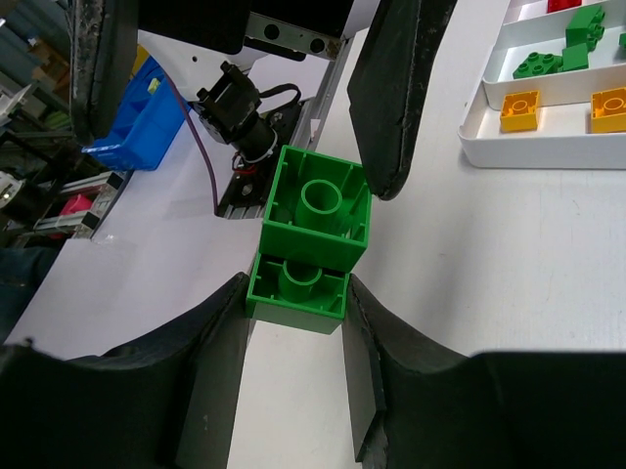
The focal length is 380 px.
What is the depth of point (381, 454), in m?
0.075
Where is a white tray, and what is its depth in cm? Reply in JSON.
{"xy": [563, 142], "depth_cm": 31.6}
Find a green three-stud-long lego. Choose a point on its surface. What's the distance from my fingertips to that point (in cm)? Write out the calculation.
Where the fingertips would meet: at (297, 283), depth ≈ 14.9 cm
Green three-stud-long lego: at (316, 222), depth ≈ 12.2 cm
Ahead = object depth − fingertip depth = 12.2 − 14.9 = -2.7 cm
Right of the fingertips ≈ 0.7 cm
Down from the fingertips ≈ -2.2 cm
Straight-line distance = √(ahead² + right² + down²) = √((-2.7)² + 0.7² + (-2.2)²) = 3.6 cm
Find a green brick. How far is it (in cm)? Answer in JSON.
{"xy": [574, 56], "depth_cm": 35.5}
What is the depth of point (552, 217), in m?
0.326
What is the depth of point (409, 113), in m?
0.110
